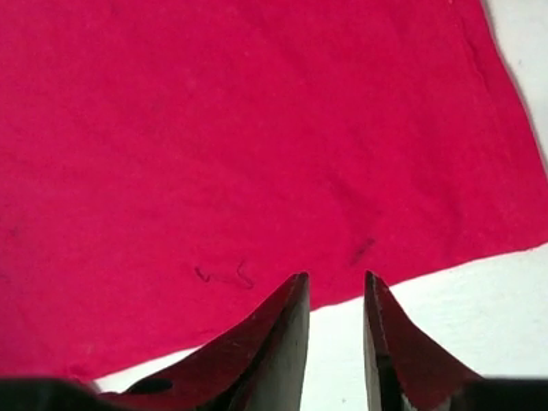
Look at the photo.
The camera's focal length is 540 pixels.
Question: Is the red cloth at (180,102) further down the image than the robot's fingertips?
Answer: no

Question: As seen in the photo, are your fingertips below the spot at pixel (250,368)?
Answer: no

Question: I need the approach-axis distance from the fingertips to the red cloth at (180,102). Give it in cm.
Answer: 17.5 cm

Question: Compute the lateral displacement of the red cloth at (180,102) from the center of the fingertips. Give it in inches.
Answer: left 3.9 in

